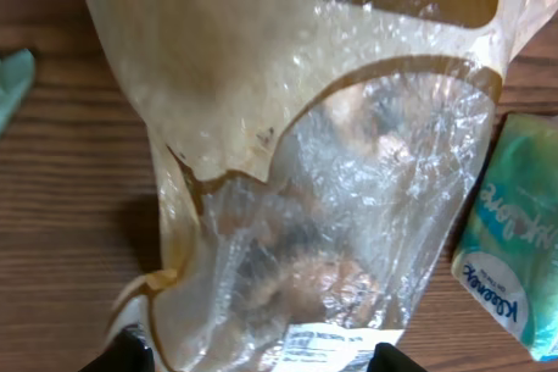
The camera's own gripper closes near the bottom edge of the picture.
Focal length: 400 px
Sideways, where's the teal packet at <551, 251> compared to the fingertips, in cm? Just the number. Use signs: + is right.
+9.8
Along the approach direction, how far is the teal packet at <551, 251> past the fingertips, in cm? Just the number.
4.1
